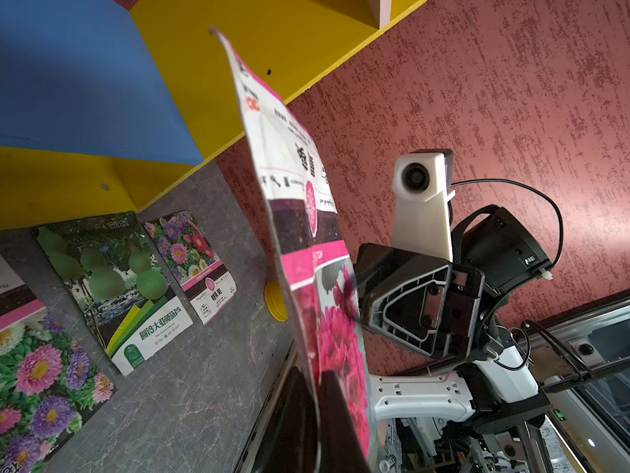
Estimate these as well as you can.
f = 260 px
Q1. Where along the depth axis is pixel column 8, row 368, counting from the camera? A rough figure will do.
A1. The depth of pixel column 8, row 368 is 22 cm.

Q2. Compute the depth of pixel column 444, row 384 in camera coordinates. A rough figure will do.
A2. Looking through the camera, pixel column 444, row 384 is about 45 cm away.

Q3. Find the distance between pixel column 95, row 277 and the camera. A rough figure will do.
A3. The depth of pixel column 95, row 277 is 31 cm.

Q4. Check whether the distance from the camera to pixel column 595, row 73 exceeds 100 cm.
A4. nope

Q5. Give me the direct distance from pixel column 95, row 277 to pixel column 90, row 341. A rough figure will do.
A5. Pixel column 90, row 341 lies at a distance from pixel column 95, row 277 of about 7 cm.

